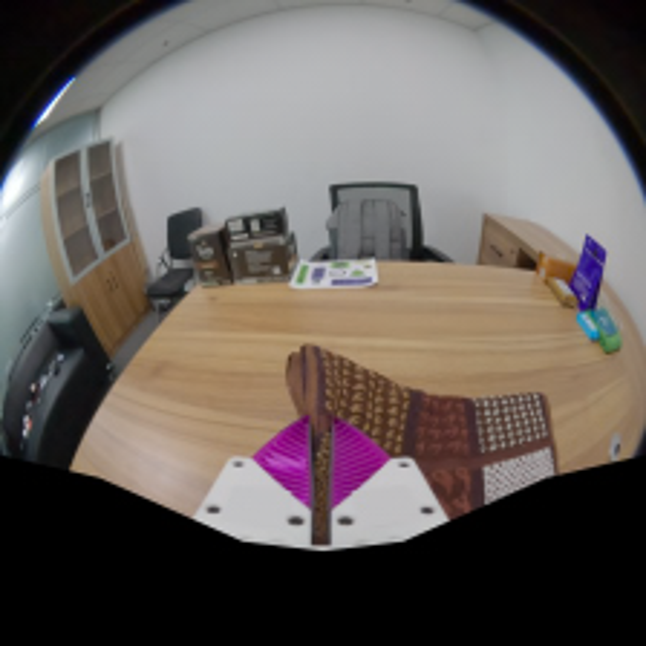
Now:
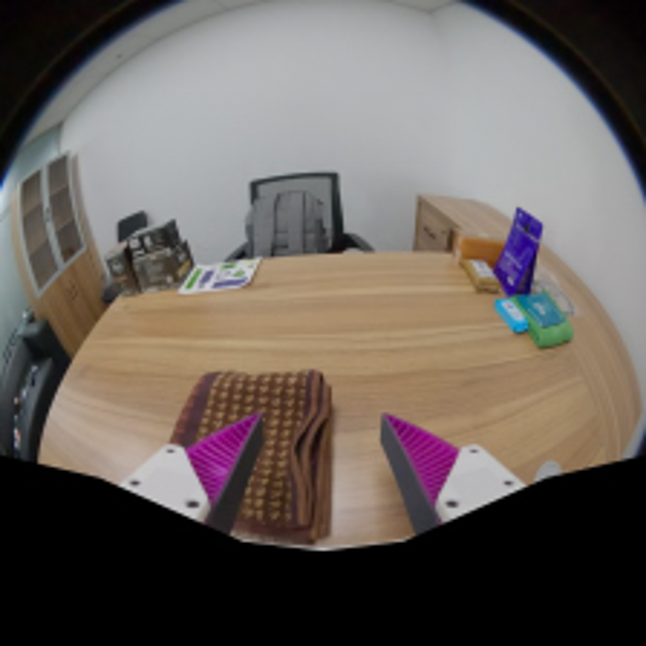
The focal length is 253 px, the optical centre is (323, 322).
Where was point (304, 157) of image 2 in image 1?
[373, 167]
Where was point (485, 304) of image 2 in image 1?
[569, 316]
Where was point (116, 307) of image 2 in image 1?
[196, 298]
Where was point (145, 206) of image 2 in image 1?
[200, 203]
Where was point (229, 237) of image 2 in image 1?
hidden
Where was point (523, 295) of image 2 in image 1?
[591, 310]
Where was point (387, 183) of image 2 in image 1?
[451, 199]
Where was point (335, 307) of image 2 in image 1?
[470, 312]
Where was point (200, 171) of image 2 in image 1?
[265, 172]
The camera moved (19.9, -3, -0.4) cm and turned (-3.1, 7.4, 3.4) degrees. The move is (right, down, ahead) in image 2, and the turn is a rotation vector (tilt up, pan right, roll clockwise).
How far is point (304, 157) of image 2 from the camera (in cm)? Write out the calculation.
Same point in image 1: (373, 167)
Lens distortion: too large to triangulate
Depth ≈ 129.4 cm
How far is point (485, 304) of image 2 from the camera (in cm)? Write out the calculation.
Same point in image 1: (569, 316)
Lens distortion: too large to triangulate
Depth ≈ 43.9 cm
